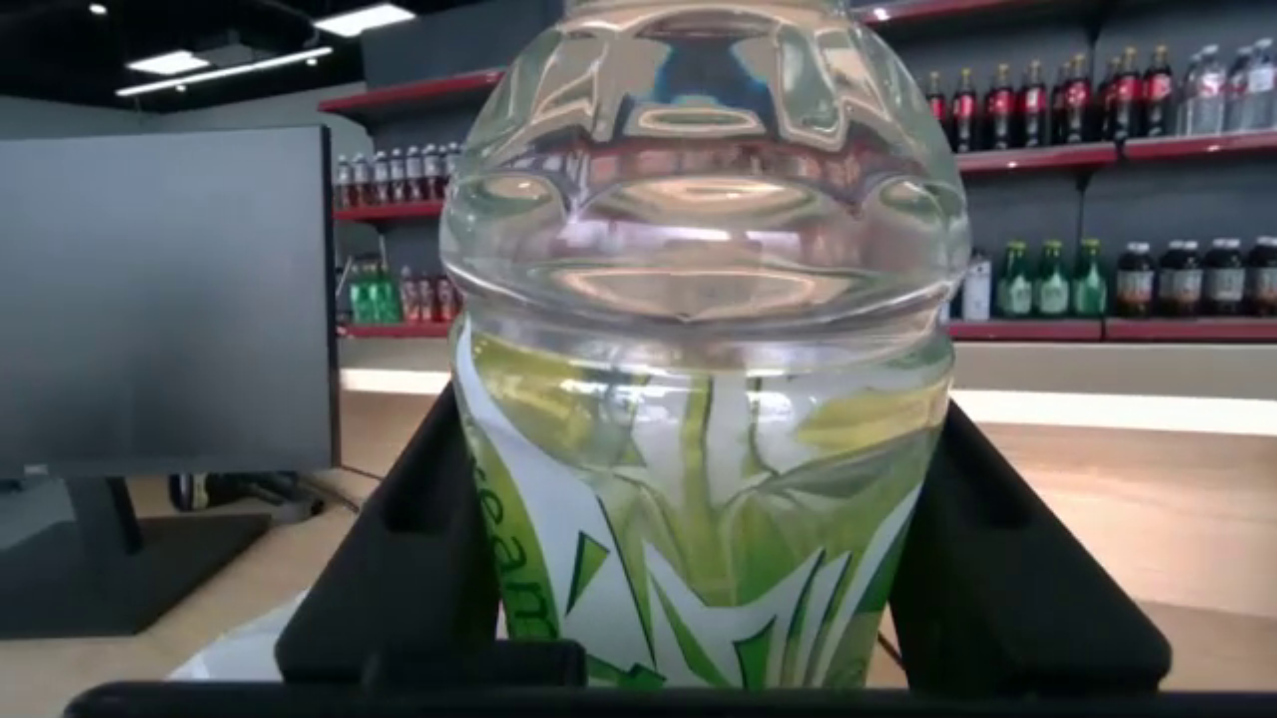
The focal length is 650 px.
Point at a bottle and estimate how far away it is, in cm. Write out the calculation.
Position in the image: (1132, 300)
Endpoints: (1132, 318), (1138, 244)
Apparent size = √((1138 − 1132)² + (318 − 244)²) = 74 px
True size ≈ 16.3 cm
Distance = focal length × true size ÷ apparent size = 650 × 16.3 ÷ 74 = 143.2 cm
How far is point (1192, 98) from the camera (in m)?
1.347
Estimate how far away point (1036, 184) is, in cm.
156.6
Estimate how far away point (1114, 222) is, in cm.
153.8
